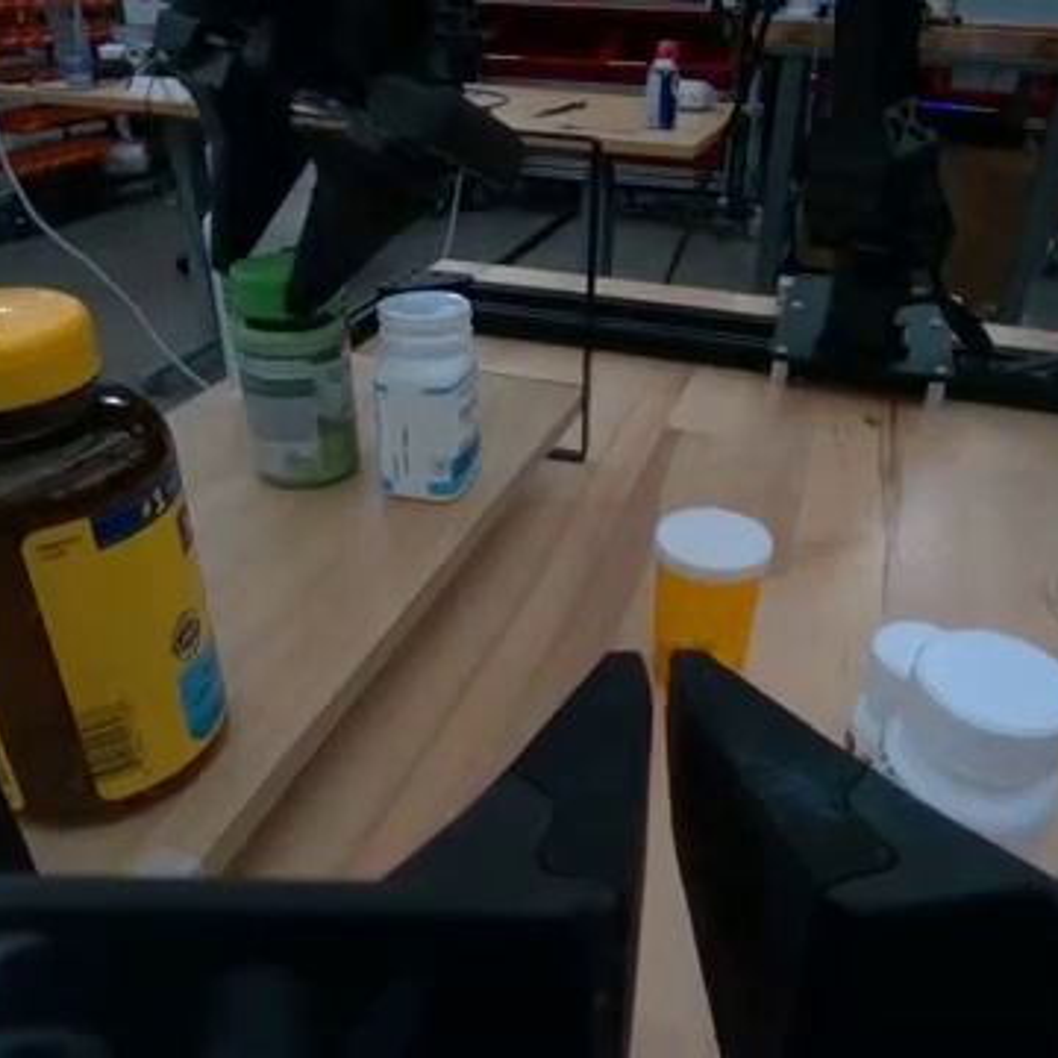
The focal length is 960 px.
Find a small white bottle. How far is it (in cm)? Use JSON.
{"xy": [430, 357], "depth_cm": 39.7}
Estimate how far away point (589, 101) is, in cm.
213.5
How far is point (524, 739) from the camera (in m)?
0.369
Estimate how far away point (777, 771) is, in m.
0.075
